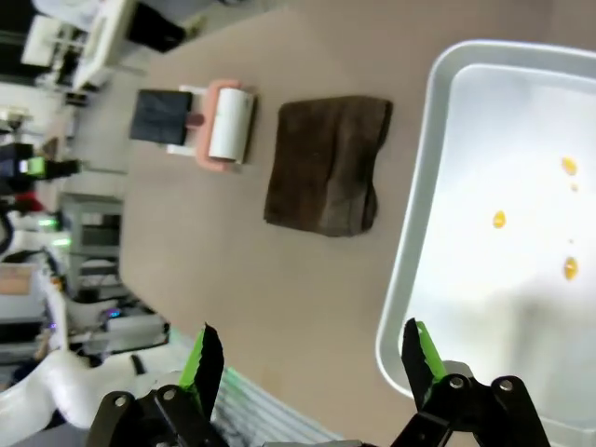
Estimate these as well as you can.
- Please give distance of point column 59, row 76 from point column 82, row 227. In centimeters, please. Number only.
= 336.3
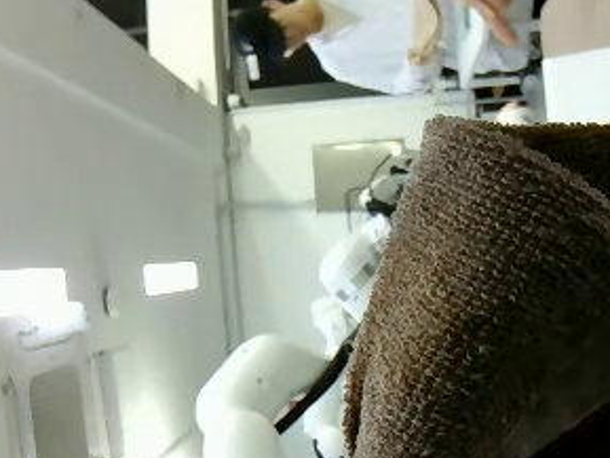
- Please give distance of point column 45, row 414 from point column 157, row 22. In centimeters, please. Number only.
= 403.6
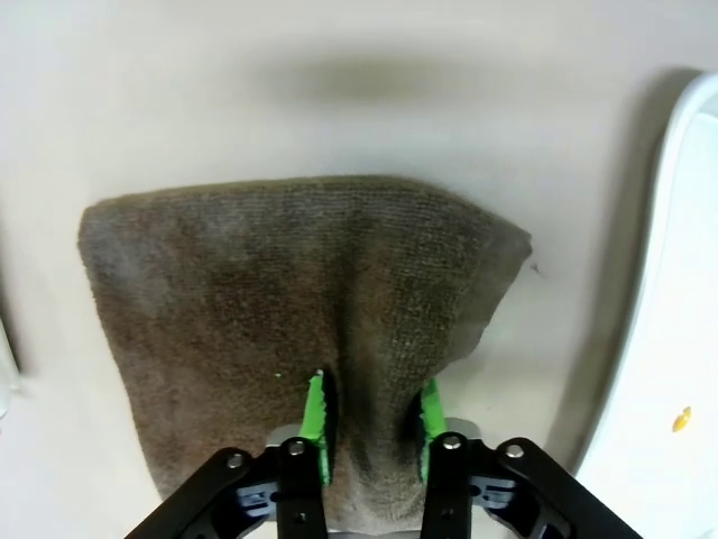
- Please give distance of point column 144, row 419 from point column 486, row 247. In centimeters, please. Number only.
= 16.8
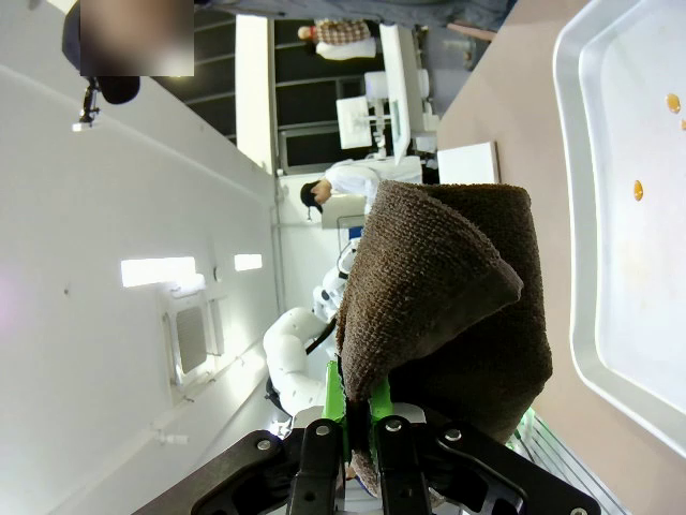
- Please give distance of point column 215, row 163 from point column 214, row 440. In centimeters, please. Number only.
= 281.0
